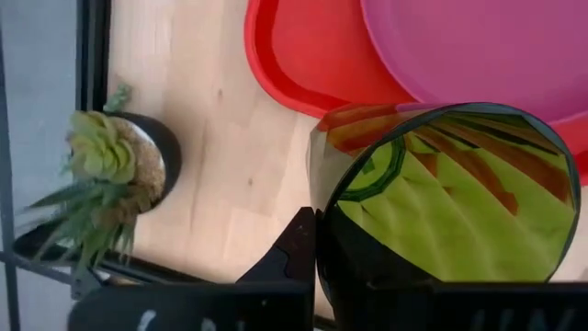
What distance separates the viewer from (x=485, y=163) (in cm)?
12.5

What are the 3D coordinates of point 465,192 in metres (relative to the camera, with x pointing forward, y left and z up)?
(0.130, -0.074, -0.011)

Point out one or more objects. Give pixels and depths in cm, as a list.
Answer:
- small potted plant (101,174): 23.7 cm

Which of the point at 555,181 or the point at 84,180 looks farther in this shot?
the point at 84,180

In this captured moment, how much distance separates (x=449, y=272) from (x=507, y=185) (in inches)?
1.66

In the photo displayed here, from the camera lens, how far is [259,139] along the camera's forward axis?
295 millimetres

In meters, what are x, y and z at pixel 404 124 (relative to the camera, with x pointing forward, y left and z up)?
(0.091, -0.033, 0.013)

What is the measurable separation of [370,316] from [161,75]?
0.296m

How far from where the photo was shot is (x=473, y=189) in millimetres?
128

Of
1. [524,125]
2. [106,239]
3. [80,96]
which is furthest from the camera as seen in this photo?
[80,96]

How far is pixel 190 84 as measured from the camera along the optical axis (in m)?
0.286

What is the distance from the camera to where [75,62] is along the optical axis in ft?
0.897

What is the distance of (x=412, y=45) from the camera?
9.57 inches

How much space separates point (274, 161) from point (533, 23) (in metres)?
0.244

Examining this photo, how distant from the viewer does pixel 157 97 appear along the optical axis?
0.965 ft

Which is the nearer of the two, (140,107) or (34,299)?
(140,107)

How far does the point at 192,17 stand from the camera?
0.879 feet
